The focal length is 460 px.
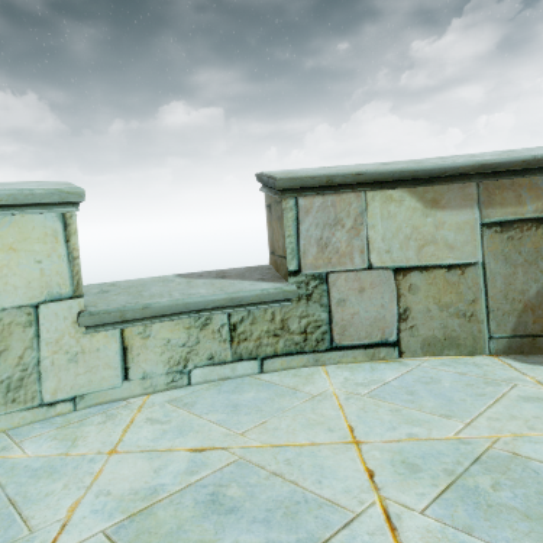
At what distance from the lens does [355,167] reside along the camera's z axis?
3.74 meters

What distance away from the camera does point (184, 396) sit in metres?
3.13

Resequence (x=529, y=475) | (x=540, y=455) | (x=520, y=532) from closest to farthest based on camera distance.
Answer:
(x=520, y=532) → (x=529, y=475) → (x=540, y=455)

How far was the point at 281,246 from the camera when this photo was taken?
3597 mm

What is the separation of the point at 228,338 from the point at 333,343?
0.81 metres

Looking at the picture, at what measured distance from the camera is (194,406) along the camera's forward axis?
2950mm

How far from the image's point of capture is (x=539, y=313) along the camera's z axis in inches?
141

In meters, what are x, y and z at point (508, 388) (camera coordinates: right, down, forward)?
(1.41, 0.69, 3.01)

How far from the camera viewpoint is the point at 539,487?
78.7 inches

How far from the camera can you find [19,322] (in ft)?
8.85

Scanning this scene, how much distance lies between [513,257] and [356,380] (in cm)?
146

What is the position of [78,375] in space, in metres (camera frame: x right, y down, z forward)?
(-1.26, 0.67, 2.95)

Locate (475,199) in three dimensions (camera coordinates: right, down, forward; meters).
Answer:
(1.47, -0.54, 3.52)

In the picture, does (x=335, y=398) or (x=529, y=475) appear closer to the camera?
(x=529, y=475)

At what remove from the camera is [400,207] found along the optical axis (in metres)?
3.55

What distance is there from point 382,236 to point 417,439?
62.0 inches

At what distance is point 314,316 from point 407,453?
4.62 feet

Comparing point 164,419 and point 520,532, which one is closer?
point 520,532

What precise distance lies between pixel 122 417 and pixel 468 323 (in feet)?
8.37

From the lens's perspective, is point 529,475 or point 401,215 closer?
point 529,475

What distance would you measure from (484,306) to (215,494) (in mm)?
2504

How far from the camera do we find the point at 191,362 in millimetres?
3311

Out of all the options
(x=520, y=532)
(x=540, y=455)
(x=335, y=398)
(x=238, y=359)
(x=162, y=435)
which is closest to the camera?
(x=520, y=532)
